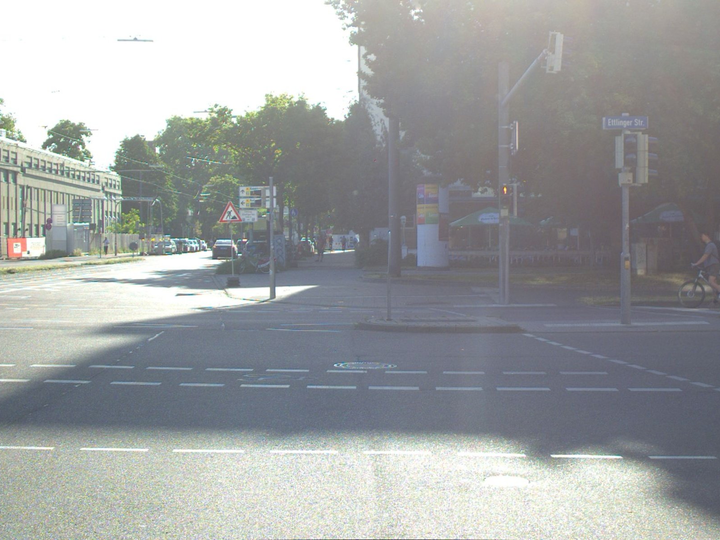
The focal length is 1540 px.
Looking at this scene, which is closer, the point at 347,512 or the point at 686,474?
the point at 347,512

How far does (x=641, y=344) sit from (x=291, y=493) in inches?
522

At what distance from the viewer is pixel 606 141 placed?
43.9 metres

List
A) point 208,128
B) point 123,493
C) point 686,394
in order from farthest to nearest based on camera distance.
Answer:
point 208,128, point 686,394, point 123,493

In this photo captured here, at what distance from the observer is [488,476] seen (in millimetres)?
10479

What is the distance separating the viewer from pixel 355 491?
9781 mm

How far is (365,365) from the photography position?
19.2 m

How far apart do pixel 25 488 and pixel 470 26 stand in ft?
123

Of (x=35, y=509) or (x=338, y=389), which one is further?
(x=338, y=389)

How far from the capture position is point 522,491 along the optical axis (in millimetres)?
9865

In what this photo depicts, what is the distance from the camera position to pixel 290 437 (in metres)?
12.5

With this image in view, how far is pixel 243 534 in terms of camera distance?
832 centimetres

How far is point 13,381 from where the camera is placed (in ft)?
54.3

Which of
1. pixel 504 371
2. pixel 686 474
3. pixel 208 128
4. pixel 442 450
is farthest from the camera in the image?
pixel 208 128

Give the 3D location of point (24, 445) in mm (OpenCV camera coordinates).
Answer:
(-2505, 1306, 11567)

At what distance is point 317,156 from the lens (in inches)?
2988

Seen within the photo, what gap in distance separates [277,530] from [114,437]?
4.29 m

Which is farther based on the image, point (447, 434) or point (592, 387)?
point (592, 387)

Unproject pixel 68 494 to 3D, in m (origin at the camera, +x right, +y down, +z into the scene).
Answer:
(-1.79, 1.36, 9.47)

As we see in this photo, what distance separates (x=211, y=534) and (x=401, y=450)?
3644 mm

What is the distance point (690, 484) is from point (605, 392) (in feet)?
19.5

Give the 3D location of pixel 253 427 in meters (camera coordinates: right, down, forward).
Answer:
(-0.90, 1.32, 13.04)

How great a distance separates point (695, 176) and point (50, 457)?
3434 cm
